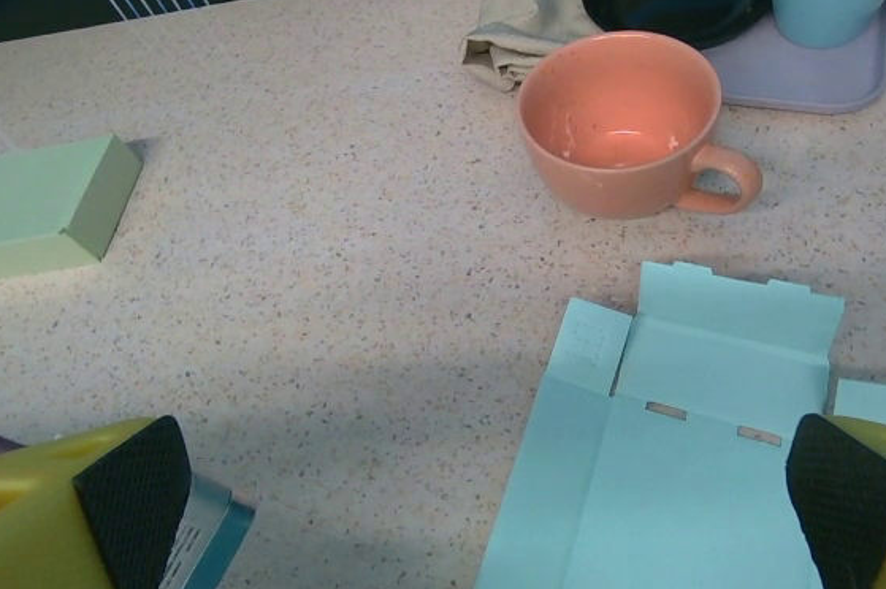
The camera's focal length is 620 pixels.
Which thirds line would the lavender tray at (809, 78) have to cross the centre of the frame to reach: left or right?
=> left
If a hook dragged the lavender tray at (809, 78) horizontally until it reached the nearer side edge of the picture, would it move right or left?
=> right
